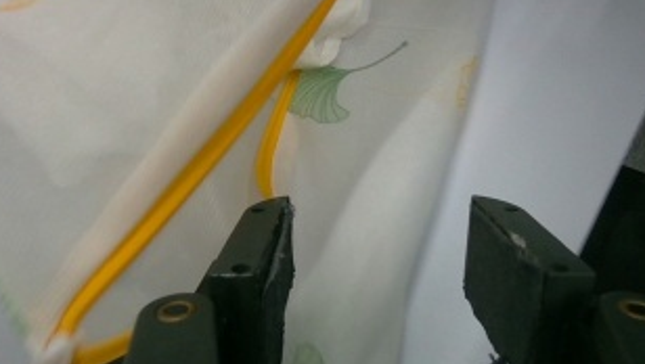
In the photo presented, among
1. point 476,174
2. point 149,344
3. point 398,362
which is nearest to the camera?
point 149,344

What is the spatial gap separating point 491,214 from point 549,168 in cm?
10.3

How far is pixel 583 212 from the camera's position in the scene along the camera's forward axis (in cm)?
16.7

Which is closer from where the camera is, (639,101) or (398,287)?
(398,287)

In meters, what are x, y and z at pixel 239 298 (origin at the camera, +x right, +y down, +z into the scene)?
(-0.013, 0.019, 0.072)

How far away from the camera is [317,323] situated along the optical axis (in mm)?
148

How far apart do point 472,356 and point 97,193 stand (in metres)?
0.145

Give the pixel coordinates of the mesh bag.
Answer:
(114, 107)

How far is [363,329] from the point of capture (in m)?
0.148

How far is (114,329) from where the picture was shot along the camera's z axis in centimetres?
14.7

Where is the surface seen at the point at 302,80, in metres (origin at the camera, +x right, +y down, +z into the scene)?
(-0.008, -0.042, 0.192)

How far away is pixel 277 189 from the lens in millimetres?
172

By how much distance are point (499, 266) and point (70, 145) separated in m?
0.161

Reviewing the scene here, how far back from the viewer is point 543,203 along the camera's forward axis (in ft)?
0.555

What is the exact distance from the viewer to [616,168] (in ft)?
0.579

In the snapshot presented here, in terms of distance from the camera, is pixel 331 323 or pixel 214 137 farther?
pixel 214 137

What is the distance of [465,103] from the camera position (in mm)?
189

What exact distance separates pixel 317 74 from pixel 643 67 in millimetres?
148
